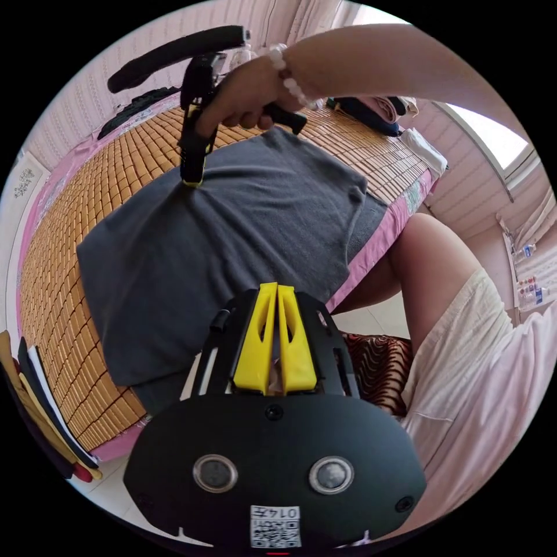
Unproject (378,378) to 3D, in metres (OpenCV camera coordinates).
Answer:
(0.181, 0.174, 0.240)

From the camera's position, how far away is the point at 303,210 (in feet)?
0.813

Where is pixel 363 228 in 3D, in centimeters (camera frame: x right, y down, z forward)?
(14.9, -9.9, 26.0)

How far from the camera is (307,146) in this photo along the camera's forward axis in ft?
1.008

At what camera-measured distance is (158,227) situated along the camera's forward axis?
20.6cm

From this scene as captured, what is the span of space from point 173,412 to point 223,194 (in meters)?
0.282

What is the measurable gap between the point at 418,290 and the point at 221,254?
0.379m

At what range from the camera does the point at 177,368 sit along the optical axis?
16.5cm

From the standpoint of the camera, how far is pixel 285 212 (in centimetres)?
24.2

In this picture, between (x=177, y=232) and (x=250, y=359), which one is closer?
(x=250, y=359)

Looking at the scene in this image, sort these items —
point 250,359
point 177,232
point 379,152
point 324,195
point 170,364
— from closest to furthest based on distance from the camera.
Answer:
point 250,359 < point 170,364 < point 177,232 < point 324,195 < point 379,152

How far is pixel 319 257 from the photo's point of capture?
231 mm

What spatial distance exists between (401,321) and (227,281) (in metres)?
1.208

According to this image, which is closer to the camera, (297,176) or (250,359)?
(250,359)

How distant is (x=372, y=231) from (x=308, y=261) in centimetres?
15.2

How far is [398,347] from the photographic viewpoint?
0.776 feet

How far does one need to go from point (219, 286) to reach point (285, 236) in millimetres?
116

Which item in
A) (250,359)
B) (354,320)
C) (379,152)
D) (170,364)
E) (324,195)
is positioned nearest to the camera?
(250,359)

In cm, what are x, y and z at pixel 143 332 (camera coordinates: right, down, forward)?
(-18.5, 6.5, 16.8)

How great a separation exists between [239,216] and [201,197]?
0.081 m

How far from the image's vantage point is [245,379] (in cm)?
6.1

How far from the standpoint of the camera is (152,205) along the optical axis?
8.40 inches
